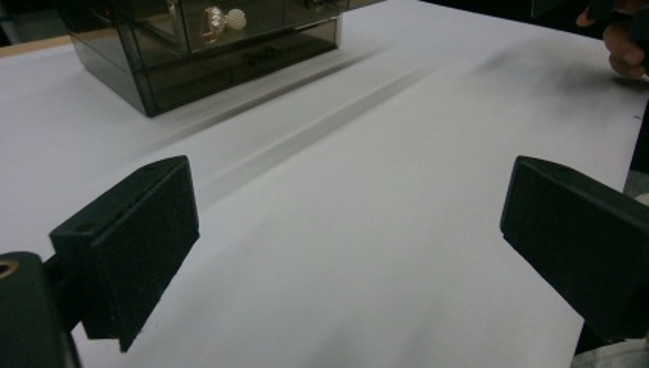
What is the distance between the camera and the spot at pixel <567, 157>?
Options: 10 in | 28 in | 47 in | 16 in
10 in
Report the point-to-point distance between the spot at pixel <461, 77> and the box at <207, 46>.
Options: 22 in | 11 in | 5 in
11 in
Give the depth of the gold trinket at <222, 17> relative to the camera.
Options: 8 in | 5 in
8 in
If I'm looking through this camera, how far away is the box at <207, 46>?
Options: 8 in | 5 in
8 in
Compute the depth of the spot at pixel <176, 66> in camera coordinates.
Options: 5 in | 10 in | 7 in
10 in
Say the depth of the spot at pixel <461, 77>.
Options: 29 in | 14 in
14 in
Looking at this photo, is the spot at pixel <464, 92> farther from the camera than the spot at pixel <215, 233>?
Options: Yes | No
Yes
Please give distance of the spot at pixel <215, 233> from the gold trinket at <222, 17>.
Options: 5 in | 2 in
5 in
